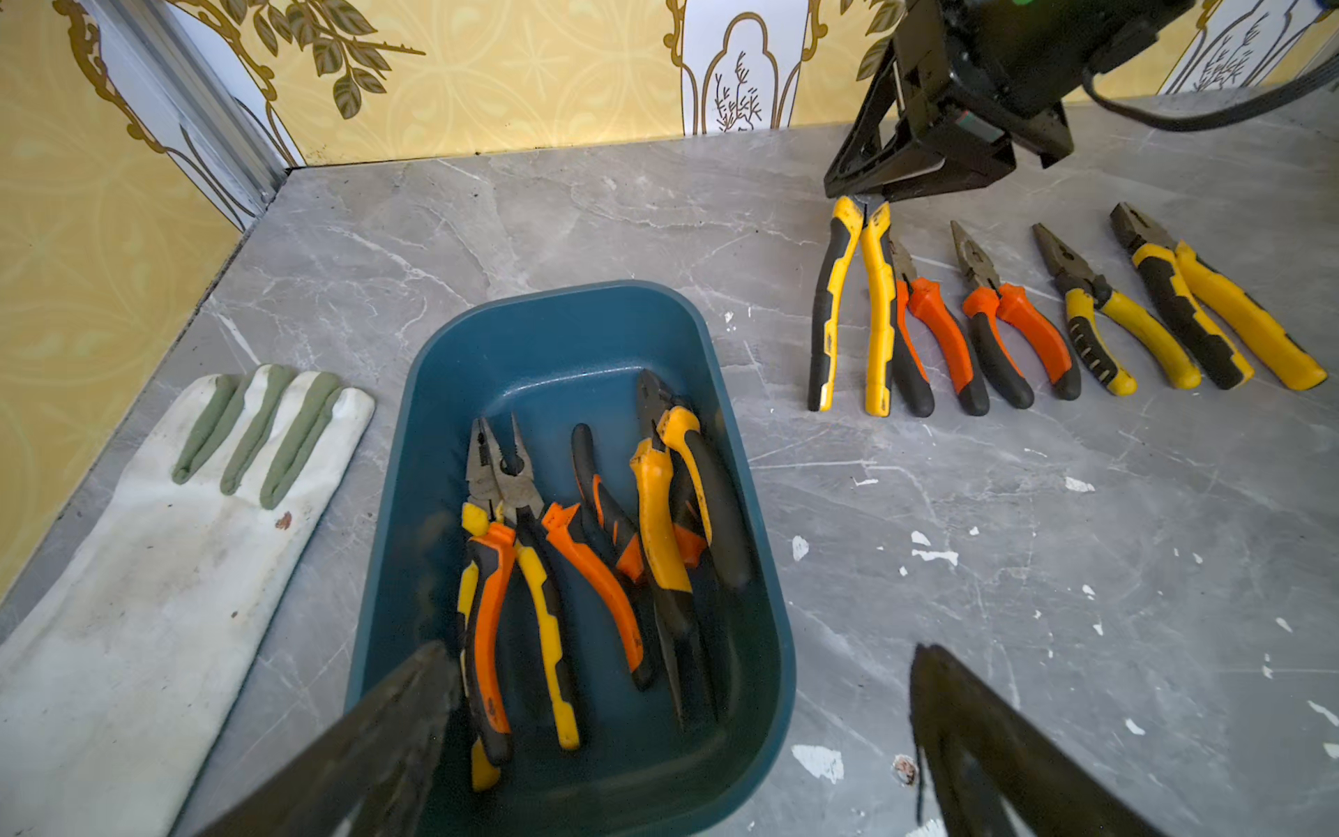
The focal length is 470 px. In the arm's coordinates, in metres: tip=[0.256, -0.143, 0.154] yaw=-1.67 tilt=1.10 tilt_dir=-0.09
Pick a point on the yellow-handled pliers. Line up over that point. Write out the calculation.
Yellow-handled pliers: pixel (1085, 289)
Going straight down, the gripper lands at: (681, 723)
Error right in the image: about 0.289 m
Error up in the image: about 0.243 m
Image right, in the arm's axes = (cos(yaw), sin(yaw)) = (cos(-1.67), sin(-1.67)) = (-0.099, -0.995)
Image up, in the arm's axes = (-sin(yaw), cos(yaw)) = (0.995, -0.099)
Move = error right * image right + error up * image up = 0.289 * (-0.099, -0.995) + 0.243 * (0.995, -0.099) = (0.213, -0.312) m
Goal = tip + move = (0.256, -0.143) + (0.213, -0.312) = (0.469, -0.455) m
Distance to move = sqrt(0.213^2 + (-0.312)^2) = 0.378 m
Lined up to begin with (within 0.02 m)? 0.378 >= 0.02, so no
